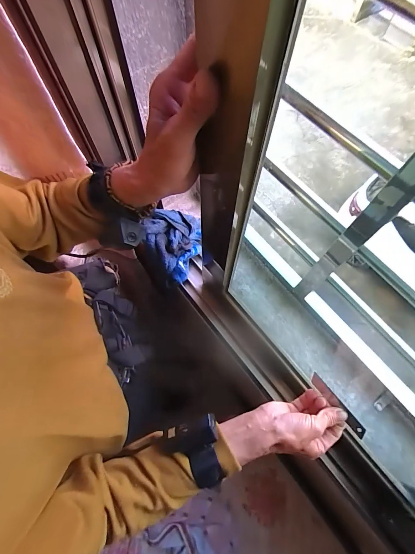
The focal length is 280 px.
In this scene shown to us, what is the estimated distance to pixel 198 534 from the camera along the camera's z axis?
0.805 metres

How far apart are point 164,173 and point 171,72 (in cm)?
7.4

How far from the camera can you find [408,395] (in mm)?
540

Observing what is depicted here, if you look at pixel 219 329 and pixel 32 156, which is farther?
pixel 219 329

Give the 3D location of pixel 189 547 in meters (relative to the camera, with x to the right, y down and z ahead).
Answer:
(-0.051, 0.769, 0.818)

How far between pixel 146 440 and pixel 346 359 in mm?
429

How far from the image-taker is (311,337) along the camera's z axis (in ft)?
2.020

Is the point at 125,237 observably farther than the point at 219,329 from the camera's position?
No

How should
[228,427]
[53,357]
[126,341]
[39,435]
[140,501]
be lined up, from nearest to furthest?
1. [39,435]
2. [53,357]
3. [140,501]
4. [228,427]
5. [126,341]

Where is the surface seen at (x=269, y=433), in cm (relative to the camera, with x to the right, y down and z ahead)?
(8.0, 20.2, 37.1)

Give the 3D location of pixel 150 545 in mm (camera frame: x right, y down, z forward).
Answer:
(-169, 800, 853)

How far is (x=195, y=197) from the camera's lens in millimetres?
747

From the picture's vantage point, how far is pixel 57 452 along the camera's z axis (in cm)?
29.9

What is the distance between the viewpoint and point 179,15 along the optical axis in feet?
1.313

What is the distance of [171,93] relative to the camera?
0.221m

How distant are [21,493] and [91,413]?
97 mm

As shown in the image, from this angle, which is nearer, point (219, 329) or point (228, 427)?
point (228, 427)

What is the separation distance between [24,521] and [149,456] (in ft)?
0.516

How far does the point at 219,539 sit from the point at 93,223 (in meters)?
0.946

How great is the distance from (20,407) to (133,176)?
0.220 meters

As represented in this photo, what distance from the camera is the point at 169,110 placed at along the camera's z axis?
0.226 meters

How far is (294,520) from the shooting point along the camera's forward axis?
2.826 ft

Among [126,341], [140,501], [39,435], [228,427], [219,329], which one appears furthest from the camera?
[219,329]
